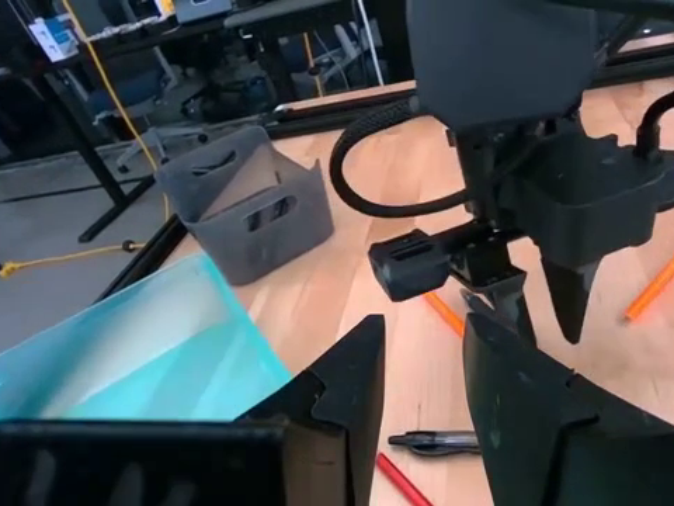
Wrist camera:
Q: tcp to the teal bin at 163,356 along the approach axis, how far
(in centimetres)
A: Approx. 24.4 centimetres.
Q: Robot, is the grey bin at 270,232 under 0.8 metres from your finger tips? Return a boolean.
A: True
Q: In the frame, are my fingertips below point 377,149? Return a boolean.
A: True.
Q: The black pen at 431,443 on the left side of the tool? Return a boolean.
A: False
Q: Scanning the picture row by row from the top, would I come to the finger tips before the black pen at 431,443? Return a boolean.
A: True.
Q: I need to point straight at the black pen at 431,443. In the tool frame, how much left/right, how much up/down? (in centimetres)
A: Right by 1.7 centimetres and down by 13.9 centimetres.
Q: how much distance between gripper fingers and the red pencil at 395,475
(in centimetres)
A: Approx. 18.4 centimetres.
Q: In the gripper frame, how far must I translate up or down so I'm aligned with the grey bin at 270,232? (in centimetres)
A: Down by 7.0 centimetres.
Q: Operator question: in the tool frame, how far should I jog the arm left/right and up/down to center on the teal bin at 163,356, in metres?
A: Left by 0.204 metres and down by 0.160 metres.
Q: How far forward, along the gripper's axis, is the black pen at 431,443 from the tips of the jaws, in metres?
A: Approx. 0.118 metres.
